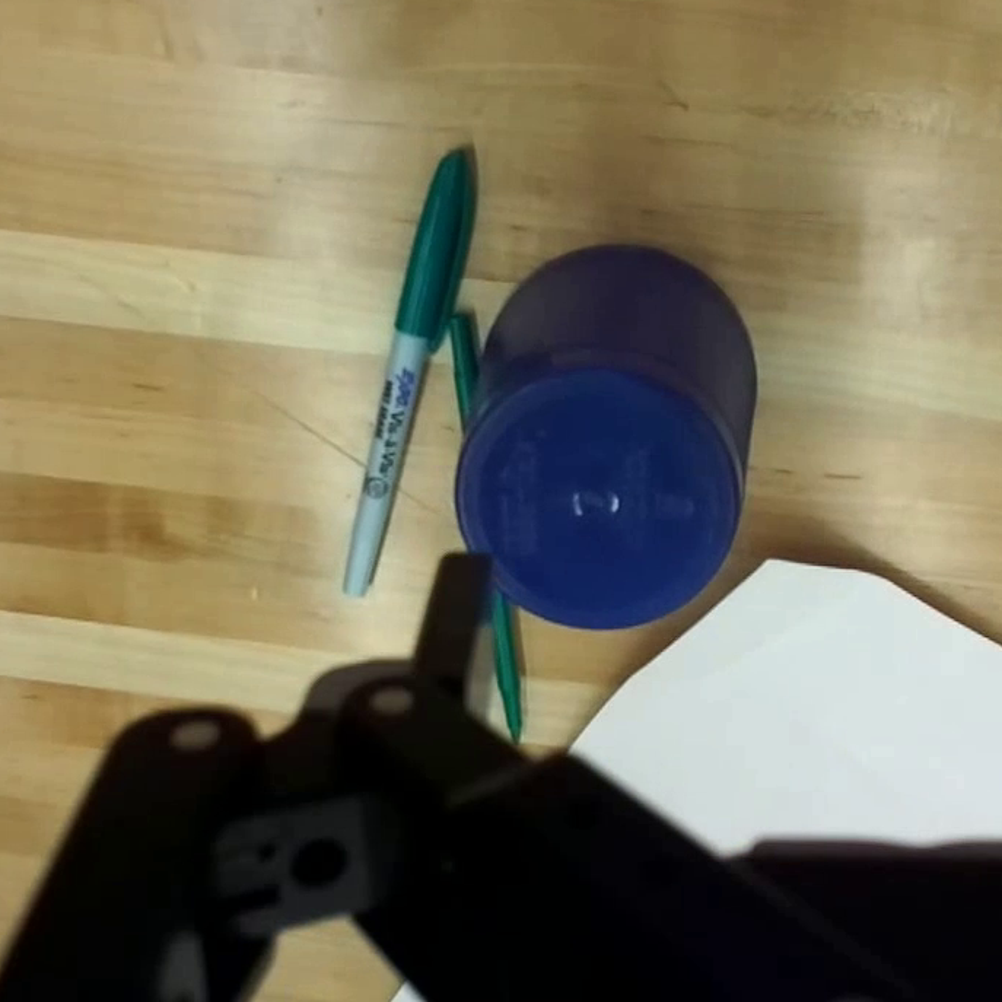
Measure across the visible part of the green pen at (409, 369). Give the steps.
Real size ≈ 14.4 cm
Edges: (353, 595), (465, 148)
Size in pixels = sqrt((465 - 353)^2 + (595 - 148)^2) = 461 px
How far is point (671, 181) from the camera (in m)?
0.295
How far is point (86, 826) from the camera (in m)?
0.093
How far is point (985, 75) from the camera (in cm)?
27.9
